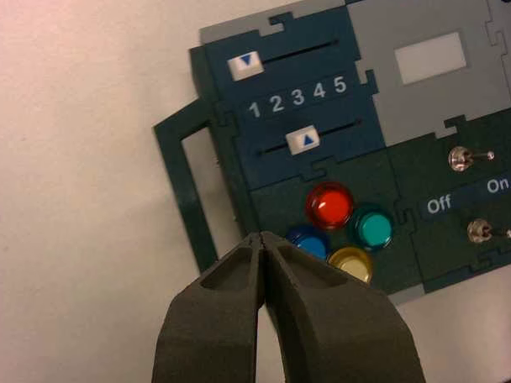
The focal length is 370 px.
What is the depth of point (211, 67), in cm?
23.3
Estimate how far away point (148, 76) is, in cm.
31.5
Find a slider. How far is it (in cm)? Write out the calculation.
Location: (303, 139)
Edge pixels: (288, 145), (318, 134)
Span in the image = √((318 − 288)² + (145 − 134)²) = 32 px
Physical span ≈ 1.9 cm
Distance = focal length × physical span ÷ span in the image = 370 × 1.9 ÷ 32 = 22.0 cm
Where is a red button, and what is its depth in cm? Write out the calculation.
Location: (329, 205)
Edge pixels: (329, 181), (329, 230)
Span in the image = 230 − 181 = 49 px
Physical span ≈ 3.2 cm
Distance = focal length × physical span ÷ span in the image = 370 × 3.2 ÷ 49 = 24.2 cm
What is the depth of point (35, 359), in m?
0.316
